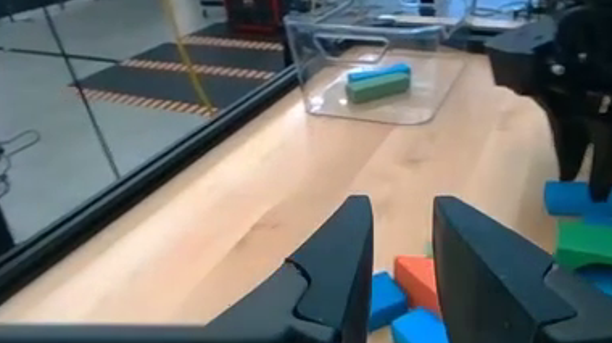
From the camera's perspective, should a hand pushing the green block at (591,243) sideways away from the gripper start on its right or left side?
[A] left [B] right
[A] left
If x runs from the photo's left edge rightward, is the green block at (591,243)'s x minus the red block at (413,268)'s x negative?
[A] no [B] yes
[A] no
